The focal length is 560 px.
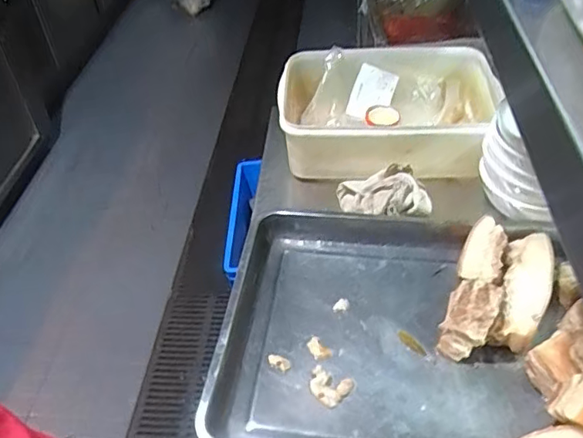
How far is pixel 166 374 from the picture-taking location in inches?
67.73

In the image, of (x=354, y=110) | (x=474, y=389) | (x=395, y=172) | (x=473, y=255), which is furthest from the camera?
(x=354, y=110)

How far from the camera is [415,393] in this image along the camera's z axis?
0.701m

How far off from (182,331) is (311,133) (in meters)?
1.076

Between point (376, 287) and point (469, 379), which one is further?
point (376, 287)

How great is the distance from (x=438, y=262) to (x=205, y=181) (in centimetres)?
176.6

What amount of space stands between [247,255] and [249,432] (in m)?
0.247

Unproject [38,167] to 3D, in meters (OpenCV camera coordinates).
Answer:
(-1.133, -0.230, 2.530)

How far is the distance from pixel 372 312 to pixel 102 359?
1293mm

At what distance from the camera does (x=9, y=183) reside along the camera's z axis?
2.536 meters

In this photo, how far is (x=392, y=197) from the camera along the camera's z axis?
0.907 meters

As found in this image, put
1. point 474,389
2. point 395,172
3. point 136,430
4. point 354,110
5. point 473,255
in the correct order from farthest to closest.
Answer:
point 136,430 → point 354,110 → point 395,172 → point 473,255 → point 474,389

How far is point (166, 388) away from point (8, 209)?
132.3 cm

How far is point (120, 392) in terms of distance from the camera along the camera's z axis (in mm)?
1690

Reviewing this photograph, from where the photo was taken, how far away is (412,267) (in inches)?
33.50

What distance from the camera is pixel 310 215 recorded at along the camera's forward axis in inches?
35.05

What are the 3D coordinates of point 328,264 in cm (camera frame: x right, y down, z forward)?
(5.6, 6.9, 86.5)

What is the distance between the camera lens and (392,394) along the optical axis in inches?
27.61

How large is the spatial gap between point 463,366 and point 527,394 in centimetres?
8.1

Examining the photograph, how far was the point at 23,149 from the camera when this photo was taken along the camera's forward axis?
246.7cm

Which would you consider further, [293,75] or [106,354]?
[106,354]

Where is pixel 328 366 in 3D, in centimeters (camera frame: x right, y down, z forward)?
(4.8, 19.3, 73.6)

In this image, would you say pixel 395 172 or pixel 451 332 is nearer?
pixel 451 332
